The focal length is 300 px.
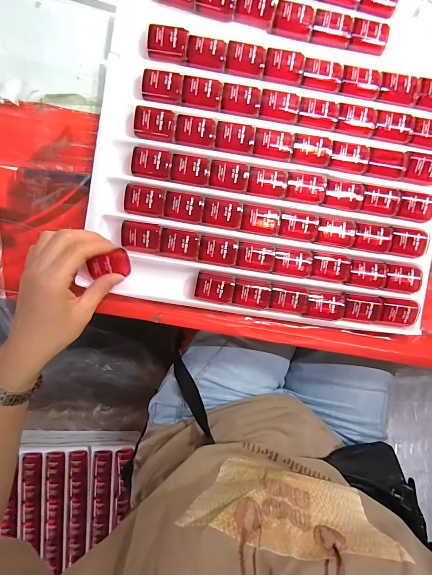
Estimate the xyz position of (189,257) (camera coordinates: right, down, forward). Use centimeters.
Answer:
(-3.0, -3.3, 33.4)

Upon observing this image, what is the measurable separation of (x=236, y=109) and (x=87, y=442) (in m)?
0.669

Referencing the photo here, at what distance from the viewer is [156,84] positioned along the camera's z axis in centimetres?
31.8

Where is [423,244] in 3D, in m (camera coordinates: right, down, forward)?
(0.235, -0.049, 0.341)

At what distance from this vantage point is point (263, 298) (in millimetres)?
336

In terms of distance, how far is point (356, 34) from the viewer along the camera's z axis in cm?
32.7

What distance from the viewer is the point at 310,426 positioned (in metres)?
0.360

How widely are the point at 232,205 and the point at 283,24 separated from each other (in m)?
0.204

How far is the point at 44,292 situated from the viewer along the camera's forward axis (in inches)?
10.01

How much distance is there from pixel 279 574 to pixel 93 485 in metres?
0.546

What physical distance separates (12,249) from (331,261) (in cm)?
36.1

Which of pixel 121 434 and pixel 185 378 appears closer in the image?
pixel 185 378

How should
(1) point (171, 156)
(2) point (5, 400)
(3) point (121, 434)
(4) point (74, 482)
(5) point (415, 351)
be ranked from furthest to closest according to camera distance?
(3) point (121, 434) → (4) point (74, 482) → (5) point (415, 351) → (1) point (171, 156) → (2) point (5, 400)

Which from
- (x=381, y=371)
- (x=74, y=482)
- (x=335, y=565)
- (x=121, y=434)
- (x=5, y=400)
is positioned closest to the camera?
(x=335, y=565)

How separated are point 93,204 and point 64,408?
20.46 inches

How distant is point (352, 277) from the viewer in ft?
1.114

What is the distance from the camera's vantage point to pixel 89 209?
1.087 feet

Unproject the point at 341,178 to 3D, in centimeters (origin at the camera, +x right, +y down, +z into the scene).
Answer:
(14.3, -12.4, 34.3)

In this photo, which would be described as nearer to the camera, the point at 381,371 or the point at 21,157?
the point at 21,157

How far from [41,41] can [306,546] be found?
567 mm

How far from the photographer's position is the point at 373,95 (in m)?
0.331

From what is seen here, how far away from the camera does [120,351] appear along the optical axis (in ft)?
2.945

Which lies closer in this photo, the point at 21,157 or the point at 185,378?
the point at 21,157
